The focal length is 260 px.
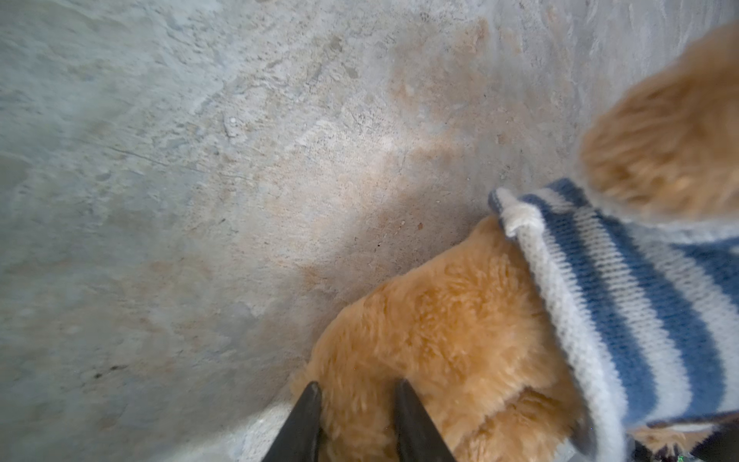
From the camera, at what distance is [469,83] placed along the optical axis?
160 mm

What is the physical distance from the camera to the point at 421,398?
81 mm

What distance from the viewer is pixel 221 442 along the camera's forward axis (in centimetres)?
10.6

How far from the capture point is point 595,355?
8.0 centimetres

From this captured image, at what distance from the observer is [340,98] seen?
0.124 meters

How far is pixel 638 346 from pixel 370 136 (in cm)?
12.6

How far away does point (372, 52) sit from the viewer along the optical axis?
130 mm

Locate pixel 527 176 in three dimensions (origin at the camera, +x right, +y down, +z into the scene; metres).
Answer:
(0.125, -0.047, 0.188)

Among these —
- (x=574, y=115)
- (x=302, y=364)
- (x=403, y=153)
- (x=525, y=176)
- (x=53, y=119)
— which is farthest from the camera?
(x=574, y=115)

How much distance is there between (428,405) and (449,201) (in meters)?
0.109

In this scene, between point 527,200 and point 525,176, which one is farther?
point 525,176

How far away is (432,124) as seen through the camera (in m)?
0.148

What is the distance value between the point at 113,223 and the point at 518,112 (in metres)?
0.233

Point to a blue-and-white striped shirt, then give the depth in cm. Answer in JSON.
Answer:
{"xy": [620, 299], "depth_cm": 8.0}

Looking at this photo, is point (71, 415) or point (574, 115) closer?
point (71, 415)

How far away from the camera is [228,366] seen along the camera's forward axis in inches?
4.20

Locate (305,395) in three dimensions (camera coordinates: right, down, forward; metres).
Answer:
(-0.017, 0.046, 0.084)

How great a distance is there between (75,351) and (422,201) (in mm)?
156
